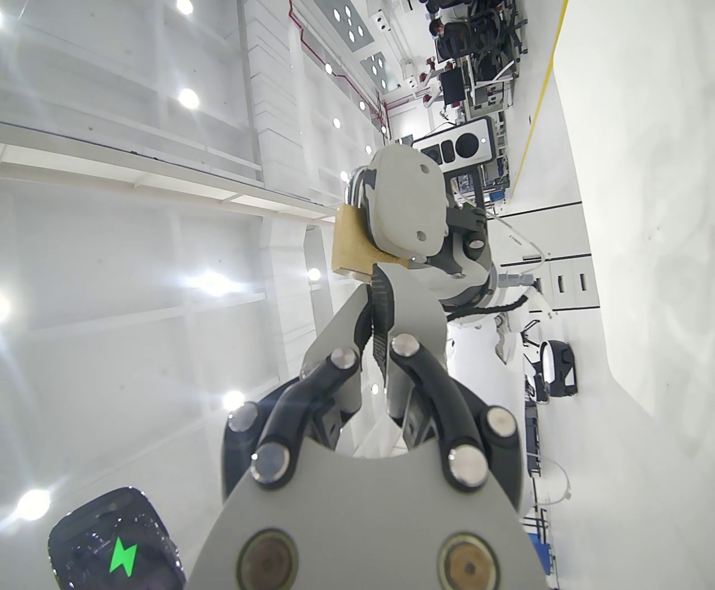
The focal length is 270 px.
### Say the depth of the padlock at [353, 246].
Somewhere near 0.15 meters.

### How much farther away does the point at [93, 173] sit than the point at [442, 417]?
I'd say 1.99 meters.

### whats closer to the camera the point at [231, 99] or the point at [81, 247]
I'd say the point at [81, 247].

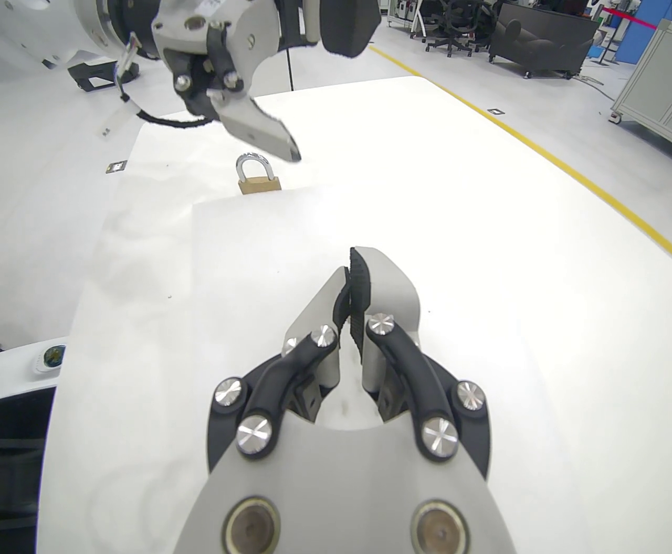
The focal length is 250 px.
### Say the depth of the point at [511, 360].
Somewhere near 0.18 meters.

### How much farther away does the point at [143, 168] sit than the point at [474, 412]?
I'd say 0.31 meters.

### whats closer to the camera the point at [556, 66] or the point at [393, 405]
I'd say the point at [393, 405].

